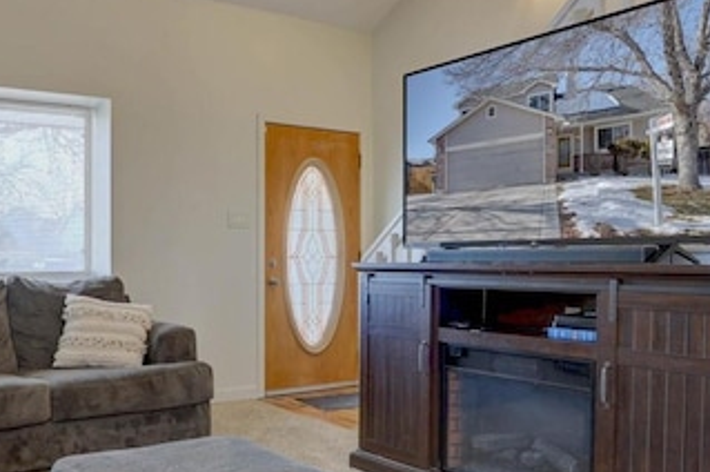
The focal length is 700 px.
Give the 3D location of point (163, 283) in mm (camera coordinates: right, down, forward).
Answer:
(-1260, 314, 4468)

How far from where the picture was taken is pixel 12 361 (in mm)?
3373

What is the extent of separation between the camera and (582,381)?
2.71 m

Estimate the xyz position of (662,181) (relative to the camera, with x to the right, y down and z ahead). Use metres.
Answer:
(1.01, -0.18, 2.68)

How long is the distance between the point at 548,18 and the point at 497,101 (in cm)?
176

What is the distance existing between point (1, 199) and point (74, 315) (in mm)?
1008

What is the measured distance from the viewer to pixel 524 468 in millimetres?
2886

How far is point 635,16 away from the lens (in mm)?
2800

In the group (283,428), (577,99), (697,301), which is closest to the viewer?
(697,301)

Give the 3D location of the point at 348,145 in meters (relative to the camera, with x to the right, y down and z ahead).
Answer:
(-0.09, -0.68, 5.54)

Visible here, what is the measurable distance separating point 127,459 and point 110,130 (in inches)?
112

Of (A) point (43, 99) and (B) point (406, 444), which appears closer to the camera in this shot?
(B) point (406, 444)

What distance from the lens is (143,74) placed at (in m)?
4.43

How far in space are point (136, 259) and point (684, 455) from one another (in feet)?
10.3

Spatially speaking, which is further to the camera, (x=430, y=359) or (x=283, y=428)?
(x=283, y=428)

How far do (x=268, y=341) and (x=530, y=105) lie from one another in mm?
2663

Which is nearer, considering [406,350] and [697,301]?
[697,301]

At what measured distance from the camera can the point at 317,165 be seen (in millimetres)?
5357

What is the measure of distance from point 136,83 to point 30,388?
2222mm

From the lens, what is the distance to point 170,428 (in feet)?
11.2

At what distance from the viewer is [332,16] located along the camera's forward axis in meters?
5.37

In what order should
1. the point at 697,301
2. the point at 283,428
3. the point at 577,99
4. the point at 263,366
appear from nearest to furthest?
1. the point at 697,301
2. the point at 577,99
3. the point at 283,428
4. the point at 263,366

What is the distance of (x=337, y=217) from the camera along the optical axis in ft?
18.0
